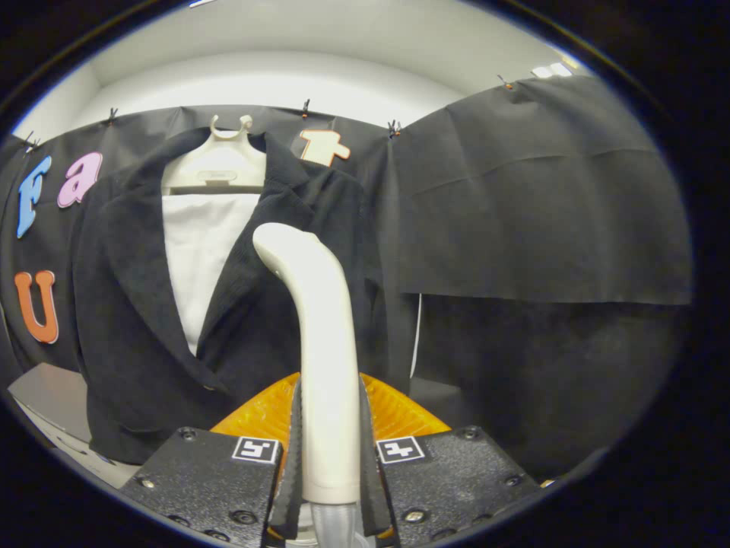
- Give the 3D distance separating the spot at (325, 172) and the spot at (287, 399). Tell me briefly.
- About 25.3 cm, straight-line.
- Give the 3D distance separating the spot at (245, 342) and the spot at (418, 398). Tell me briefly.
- About 79.6 cm, straight-line.
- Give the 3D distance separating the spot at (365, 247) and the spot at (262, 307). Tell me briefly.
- About 13.5 cm, straight-line.
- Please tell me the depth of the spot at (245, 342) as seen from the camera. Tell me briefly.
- 18.3 cm from the camera.
